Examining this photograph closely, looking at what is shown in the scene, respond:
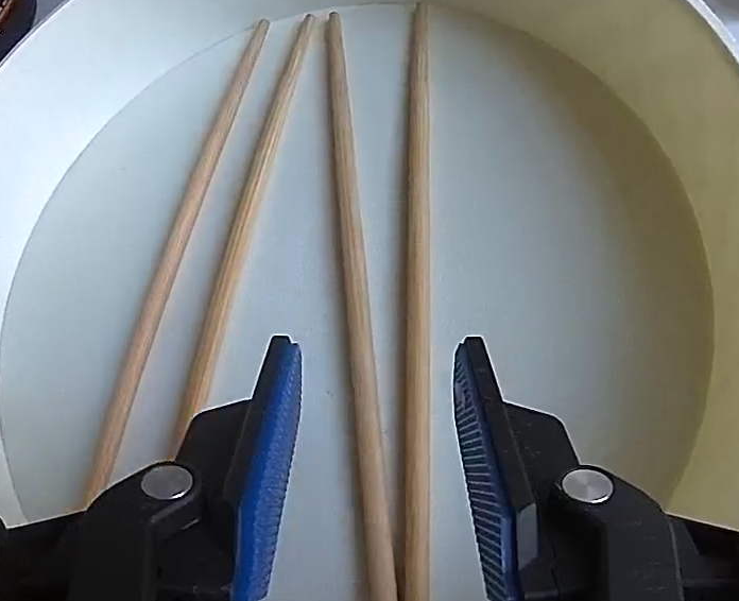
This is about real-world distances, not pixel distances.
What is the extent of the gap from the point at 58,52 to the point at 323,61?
0.366 ft

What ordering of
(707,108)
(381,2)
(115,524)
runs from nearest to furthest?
1. (115,524)
2. (707,108)
3. (381,2)

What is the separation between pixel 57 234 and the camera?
9.93 inches

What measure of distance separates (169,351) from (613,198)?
0.519ft

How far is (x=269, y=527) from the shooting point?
0.086 meters

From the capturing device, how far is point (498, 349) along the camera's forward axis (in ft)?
0.636

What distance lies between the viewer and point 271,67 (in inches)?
10.11

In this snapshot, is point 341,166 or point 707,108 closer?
point 707,108

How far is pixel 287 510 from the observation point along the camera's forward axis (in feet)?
0.626

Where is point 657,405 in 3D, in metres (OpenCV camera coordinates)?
(0.083, 0.032, 0.175)

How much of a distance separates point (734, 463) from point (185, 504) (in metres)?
0.124

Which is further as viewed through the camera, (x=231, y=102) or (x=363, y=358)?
(x=231, y=102)

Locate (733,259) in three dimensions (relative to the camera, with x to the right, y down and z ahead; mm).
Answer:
(104, -9, 167)

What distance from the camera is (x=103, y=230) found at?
247mm

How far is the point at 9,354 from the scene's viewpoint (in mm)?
236

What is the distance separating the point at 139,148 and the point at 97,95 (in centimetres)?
3.4

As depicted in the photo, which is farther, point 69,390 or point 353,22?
point 353,22

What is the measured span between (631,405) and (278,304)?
11.6cm

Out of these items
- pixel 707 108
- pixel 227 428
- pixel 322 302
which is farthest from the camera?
pixel 322 302

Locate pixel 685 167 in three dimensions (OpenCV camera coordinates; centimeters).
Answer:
(10.3, -4.1, 19.2)

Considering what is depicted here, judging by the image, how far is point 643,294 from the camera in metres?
0.188

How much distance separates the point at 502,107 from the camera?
224mm

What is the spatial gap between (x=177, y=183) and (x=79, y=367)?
0.082 meters
